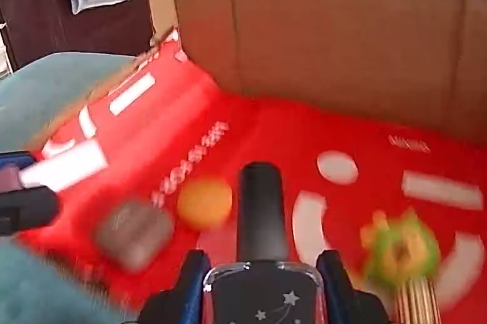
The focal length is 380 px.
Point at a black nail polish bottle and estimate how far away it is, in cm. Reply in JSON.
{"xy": [264, 320], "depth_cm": 9.3}
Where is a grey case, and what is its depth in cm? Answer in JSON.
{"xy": [134, 234], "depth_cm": 23.8}
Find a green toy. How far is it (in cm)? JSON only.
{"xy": [399, 249], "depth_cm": 19.9}
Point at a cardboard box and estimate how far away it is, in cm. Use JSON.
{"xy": [360, 29], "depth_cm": 30.7}
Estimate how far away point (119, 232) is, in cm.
24.0
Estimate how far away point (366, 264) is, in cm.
21.5
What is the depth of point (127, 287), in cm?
21.8
